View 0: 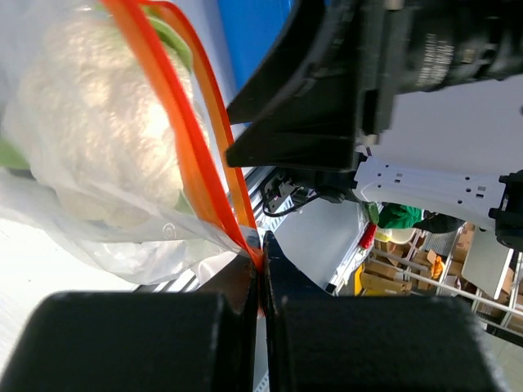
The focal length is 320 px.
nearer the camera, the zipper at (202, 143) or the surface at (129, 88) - The zipper at (202, 143)
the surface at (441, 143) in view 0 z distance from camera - 0.746 meters
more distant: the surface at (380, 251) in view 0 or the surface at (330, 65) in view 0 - The surface at (380, 251) in view 0
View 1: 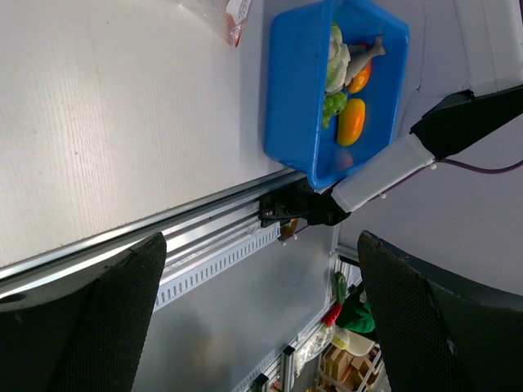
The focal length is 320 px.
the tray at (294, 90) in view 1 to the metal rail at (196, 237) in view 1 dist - 0.291 meters
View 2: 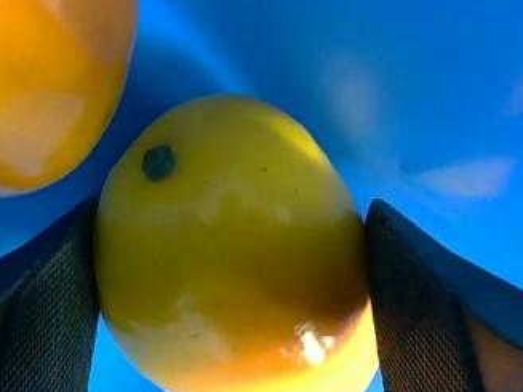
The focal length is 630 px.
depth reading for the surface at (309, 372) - 0.124 meters
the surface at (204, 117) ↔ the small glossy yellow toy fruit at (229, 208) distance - 0.022 meters
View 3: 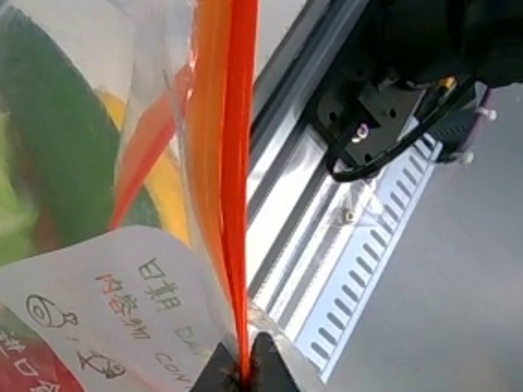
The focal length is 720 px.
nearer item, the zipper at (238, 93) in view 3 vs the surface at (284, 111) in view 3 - The zipper at (238, 93) in view 3
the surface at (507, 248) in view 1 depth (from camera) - 0.730 meters
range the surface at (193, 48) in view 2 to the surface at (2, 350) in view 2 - 0.082 meters
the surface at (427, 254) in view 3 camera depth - 0.531 meters
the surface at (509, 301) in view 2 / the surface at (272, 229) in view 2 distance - 0.046 meters
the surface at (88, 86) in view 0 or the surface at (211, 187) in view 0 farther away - The surface at (88, 86) in view 0
